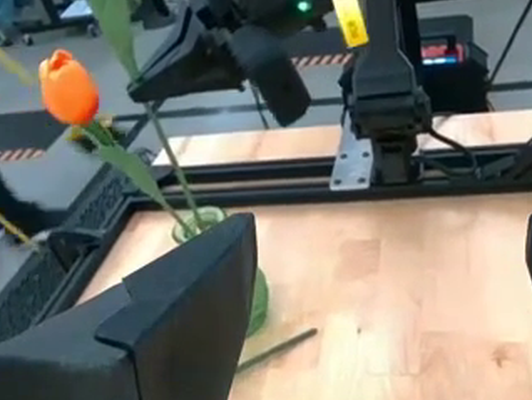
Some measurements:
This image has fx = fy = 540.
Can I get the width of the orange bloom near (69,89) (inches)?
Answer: 1.7
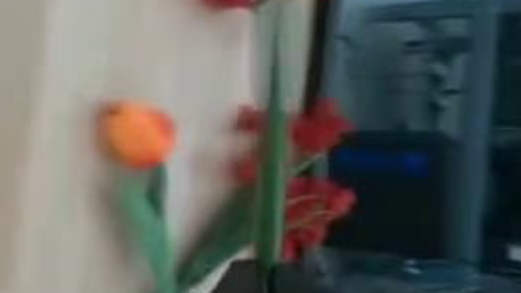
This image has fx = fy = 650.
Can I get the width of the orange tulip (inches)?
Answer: 1.6
